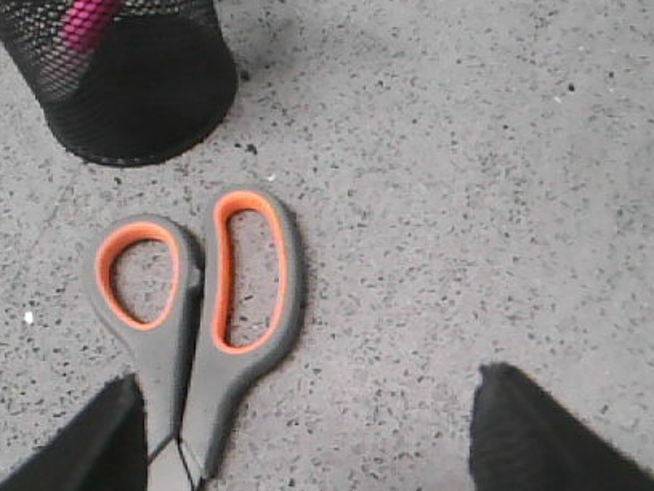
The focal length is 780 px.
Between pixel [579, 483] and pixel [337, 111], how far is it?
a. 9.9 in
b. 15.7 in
a

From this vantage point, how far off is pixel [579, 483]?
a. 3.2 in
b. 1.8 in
a

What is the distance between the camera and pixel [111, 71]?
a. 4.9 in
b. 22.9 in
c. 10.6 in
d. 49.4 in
c

